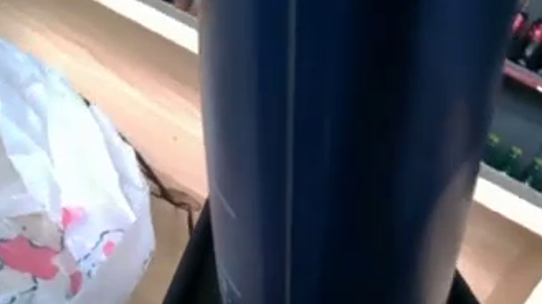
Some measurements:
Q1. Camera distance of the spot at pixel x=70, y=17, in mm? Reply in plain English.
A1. The spot at pixel x=70, y=17 appears at a camera distance of 679 mm.

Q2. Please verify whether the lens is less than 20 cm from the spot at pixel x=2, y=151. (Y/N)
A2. N

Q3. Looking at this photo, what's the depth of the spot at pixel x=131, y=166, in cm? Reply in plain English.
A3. From the viewpoint of this photo, the spot at pixel x=131, y=166 is 39.9 cm away.

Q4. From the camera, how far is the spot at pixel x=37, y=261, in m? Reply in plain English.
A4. The estimated depth of the spot at pixel x=37, y=261 from the camera is 0.373 m.

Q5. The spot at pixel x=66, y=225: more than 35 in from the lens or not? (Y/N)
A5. N

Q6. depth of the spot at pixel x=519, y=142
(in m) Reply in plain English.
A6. The spot at pixel x=519, y=142 has a depth from the camera of 1.911 m.

